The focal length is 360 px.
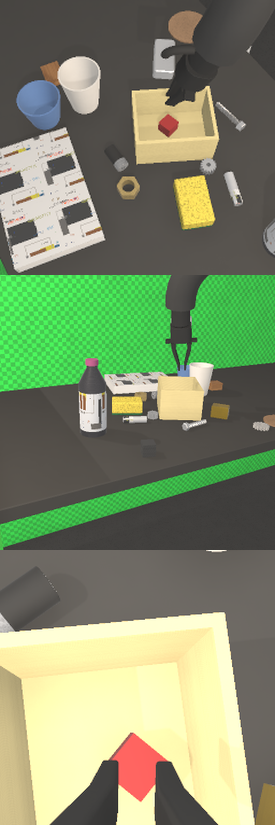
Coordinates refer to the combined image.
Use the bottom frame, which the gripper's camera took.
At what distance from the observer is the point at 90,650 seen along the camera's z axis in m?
0.183

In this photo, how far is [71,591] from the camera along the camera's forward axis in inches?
9.96

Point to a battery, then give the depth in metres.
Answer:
(16,604), 0.223 metres

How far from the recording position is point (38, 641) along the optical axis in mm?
159

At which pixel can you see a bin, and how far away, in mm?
[79,722], 239 mm

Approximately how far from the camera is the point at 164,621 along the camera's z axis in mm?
166

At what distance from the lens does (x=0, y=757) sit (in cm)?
17.0

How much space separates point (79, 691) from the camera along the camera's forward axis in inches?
9.52

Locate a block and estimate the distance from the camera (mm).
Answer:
[137, 766], 211 mm

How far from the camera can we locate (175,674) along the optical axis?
249 millimetres
